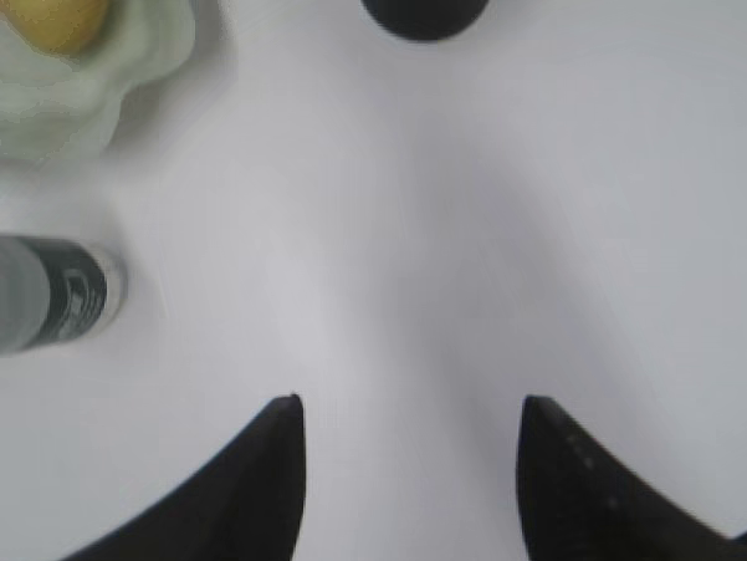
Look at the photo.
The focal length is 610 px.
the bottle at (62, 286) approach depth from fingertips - 15.4cm
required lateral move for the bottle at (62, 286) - left
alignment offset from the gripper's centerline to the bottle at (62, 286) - left: 15.3cm and down: 3.0cm
